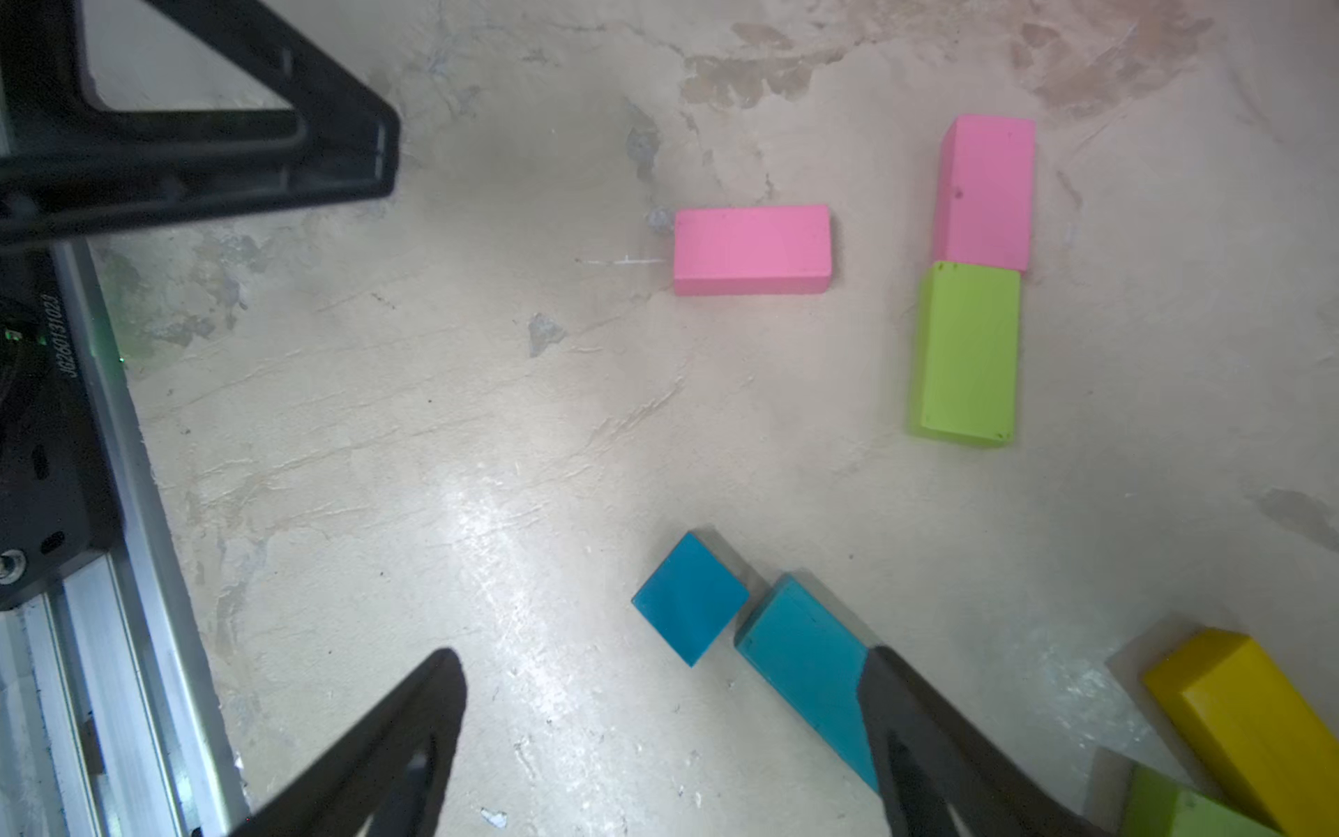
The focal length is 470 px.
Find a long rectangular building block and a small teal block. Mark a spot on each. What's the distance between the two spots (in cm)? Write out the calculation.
Long rectangular building block: pixel (964, 376), depth ~ 16.6 cm
Small teal block: pixel (802, 649), depth ~ 15.6 cm
Offset in the image plane ~ 10.4 cm
Depth offset = 16.6 - 15.6 = 1.0 cm
Distance = sqrt(offset in the image plane**2 + depth offset**2) = sqrt(10.4**2 + 1.0**2) = 10.4 cm
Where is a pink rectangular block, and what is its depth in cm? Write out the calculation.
Pixel: (760, 248)
Opposite edges: (674, 251), (831, 249)
Span in pixels = sqrt((831 - 674)**2 + (251 - 249)**2) = 157 px
Actual span ~ 6.0 cm
Depth = focal length * actual span / span in pixels = 470 * 6.0 / 157 = 18.0 cm
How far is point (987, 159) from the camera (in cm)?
18.1
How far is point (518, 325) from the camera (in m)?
0.202
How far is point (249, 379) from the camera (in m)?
0.208
